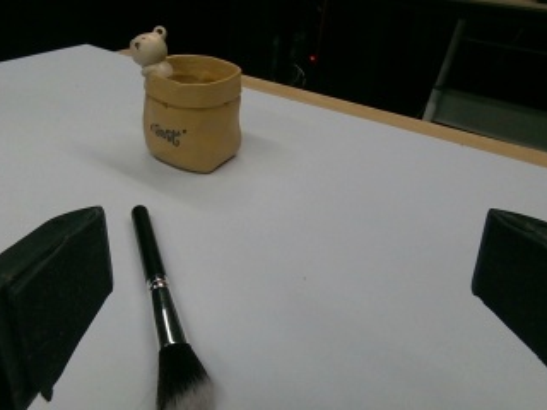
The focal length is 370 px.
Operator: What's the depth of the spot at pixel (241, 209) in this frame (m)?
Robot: 0.273 m
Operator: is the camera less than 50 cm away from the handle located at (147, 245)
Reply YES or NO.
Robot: YES
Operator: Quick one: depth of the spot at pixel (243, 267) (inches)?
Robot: 8.9 in
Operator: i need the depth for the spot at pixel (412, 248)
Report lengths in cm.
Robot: 25.2 cm
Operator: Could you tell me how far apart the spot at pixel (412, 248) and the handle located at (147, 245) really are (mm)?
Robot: 171 mm
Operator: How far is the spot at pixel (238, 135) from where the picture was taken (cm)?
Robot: 32.0 cm
